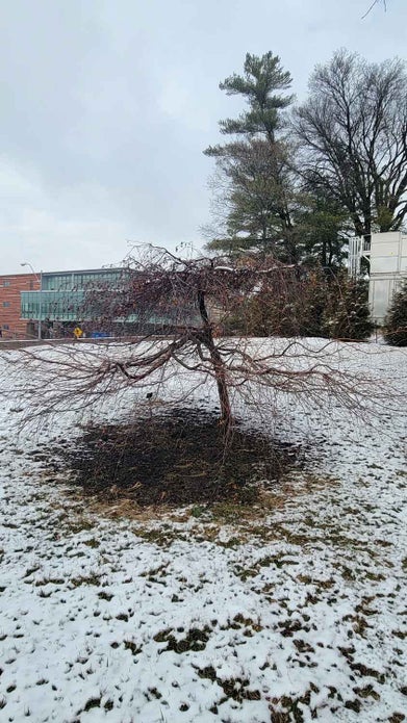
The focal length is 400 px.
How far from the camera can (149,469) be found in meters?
3.53

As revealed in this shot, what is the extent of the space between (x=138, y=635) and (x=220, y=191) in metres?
19.6

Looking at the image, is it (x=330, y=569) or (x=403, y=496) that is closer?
(x=330, y=569)

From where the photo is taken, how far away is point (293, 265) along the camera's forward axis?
354 centimetres

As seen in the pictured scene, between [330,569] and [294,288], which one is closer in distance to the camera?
[330,569]

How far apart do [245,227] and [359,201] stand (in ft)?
30.2

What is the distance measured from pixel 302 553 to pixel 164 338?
6.47 ft

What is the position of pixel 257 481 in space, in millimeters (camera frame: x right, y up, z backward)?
(459, -1016, -3369)

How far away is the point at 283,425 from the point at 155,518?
2.32 metres

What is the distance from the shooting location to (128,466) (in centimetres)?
360

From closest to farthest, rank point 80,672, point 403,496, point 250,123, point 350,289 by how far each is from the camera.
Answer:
point 80,672 < point 403,496 < point 350,289 < point 250,123

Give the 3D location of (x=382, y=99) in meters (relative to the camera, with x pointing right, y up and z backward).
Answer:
(10.10, 14.80, -22.39)

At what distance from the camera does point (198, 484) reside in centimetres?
327

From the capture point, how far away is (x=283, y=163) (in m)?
18.2

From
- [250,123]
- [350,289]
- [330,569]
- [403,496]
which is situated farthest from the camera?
[250,123]

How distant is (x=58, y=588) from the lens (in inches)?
84.7

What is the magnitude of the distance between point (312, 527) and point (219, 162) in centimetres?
1948

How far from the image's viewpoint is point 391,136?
75.7ft

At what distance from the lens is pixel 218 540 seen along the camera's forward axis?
2.56m

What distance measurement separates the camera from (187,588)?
2.16 m

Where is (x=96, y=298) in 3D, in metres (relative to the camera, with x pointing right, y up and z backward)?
(-0.93, 0.55, -3.46)

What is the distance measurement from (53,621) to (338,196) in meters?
24.2

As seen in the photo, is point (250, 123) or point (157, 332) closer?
point (157, 332)
